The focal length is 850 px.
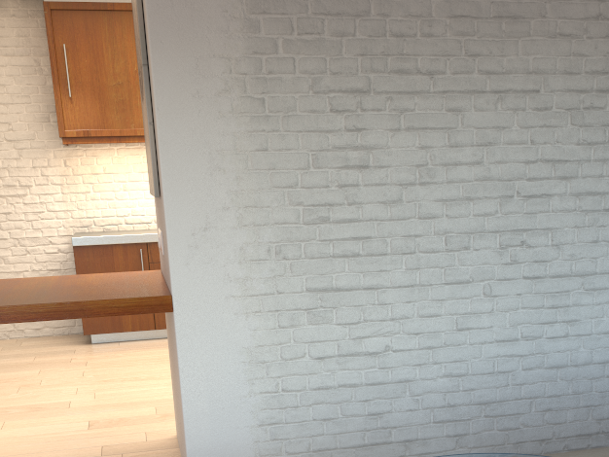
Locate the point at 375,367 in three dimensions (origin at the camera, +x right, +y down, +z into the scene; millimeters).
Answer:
(320, 623, 3832)

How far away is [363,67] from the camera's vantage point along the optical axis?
12.3ft

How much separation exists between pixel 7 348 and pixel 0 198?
131cm

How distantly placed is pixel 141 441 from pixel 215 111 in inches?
76.4

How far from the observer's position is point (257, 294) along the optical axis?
3.70 meters

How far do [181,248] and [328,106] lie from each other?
2.79ft

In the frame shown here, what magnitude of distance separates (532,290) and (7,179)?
5284 millimetres

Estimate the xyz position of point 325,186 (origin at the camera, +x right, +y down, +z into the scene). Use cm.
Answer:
(9, -17, 374)

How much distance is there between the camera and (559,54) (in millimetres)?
3915

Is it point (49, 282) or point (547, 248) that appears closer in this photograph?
point (547, 248)

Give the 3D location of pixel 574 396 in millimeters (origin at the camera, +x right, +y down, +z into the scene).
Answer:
(1331, 808, 4051)

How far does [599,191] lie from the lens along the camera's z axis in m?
4.00

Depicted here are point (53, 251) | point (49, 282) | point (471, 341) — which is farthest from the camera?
point (53, 251)

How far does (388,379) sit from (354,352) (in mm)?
213

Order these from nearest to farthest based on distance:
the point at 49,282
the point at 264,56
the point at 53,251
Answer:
1. the point at 264,56
2. the point at 49,282
3. the point at 53,251

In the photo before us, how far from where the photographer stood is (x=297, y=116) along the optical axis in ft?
12.1

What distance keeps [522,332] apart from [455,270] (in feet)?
1.51

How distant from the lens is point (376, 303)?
150 inches

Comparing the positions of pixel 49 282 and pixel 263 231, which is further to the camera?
pixel 49 282

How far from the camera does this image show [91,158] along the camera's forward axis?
789 cm

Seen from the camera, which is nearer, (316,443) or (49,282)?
(316,443)

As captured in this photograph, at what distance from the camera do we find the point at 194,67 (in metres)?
3.60

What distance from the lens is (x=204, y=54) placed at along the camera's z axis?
361cm
